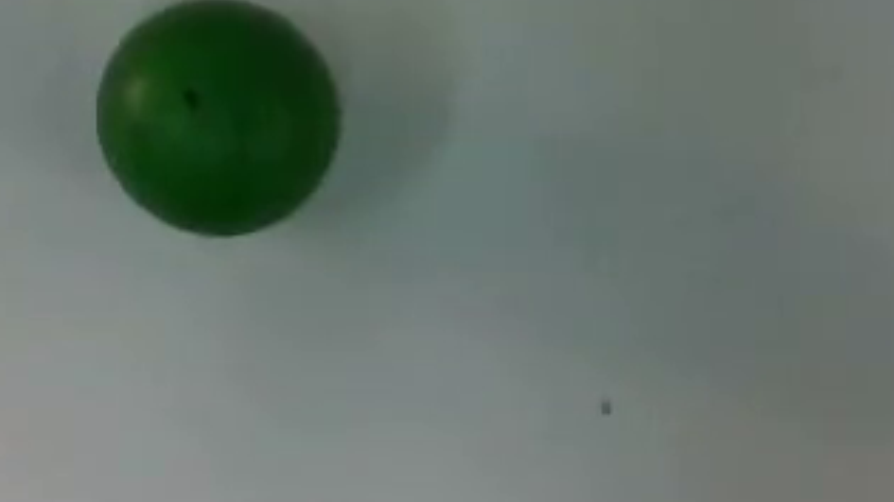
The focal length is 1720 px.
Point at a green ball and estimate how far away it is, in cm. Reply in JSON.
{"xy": [217, 117], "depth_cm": 30.7}
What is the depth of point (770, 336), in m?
0.337
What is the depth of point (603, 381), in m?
0.336
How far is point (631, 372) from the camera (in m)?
0.336
